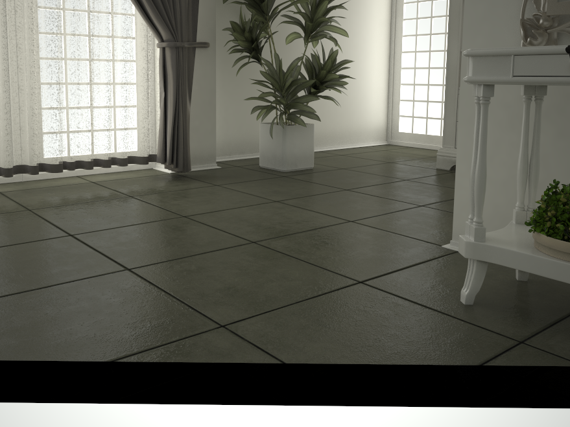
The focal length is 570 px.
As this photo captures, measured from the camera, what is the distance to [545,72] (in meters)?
1.55

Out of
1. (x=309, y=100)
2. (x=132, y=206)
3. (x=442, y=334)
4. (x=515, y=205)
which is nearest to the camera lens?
(x=442, y=334)

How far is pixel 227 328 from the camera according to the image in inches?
65.8

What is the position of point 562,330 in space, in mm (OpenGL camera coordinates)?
(796, -331, -1713)

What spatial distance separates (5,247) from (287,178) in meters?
2.12

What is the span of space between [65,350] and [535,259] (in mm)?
1324

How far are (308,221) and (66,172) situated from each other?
202 cm

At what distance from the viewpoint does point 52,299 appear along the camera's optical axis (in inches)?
72.9

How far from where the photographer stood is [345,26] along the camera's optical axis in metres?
5.56

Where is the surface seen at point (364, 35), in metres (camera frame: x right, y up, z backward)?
(0.82, 1.83, -5.77)

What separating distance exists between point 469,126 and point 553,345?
101 centimetres

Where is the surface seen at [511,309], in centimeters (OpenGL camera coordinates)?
(71, -30, -185)

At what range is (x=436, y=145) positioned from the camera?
5.81 metres

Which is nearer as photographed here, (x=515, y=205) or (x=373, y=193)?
(x=515, y=205)

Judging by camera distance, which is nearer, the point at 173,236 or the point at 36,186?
the point at 173,236

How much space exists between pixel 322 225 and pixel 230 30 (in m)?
2.22

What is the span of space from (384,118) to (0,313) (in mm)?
5044

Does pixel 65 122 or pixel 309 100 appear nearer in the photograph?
pixel 65 122

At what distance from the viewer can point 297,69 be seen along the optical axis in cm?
427

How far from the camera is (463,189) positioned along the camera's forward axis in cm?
241

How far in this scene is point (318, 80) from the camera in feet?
14.4

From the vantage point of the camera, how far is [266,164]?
450 centimetres

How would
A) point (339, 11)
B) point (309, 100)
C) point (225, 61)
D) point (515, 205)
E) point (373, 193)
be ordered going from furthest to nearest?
point (339, 11) > point (225, 61) > point (309, 100) > point (373, 193) > point (515, 205)
